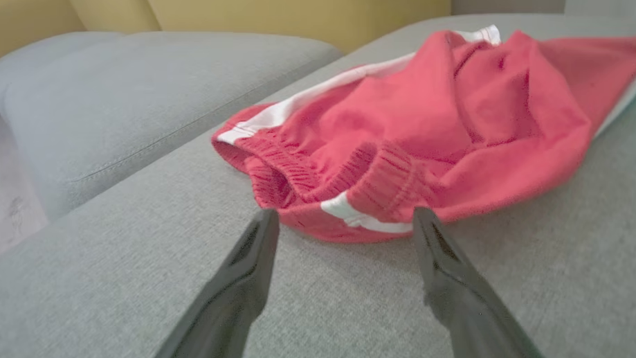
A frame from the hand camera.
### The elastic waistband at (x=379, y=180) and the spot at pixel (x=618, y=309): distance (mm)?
distance from the elastic waistband at (x=379, y=180) to the spot at pixel (x=618, y=309) is roughly 112 mm

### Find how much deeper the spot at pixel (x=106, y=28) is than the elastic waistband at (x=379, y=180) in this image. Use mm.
The camera's distance to the spot at pixel (x=106, y=28) is greater than its distance to the elastic waistband at (x=379, y=180) by 1712 mm.

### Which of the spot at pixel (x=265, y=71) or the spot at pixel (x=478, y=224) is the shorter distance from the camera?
For the spot at pixel (x=265, y=71) versus the spot at pixel (x=478, y=224), closer to the camera is the spot at pixel (x=478, y=224).

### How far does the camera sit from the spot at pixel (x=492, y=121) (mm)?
The spot at pixel (x=492, y=121) lies at roughly 178 mm from the camera.

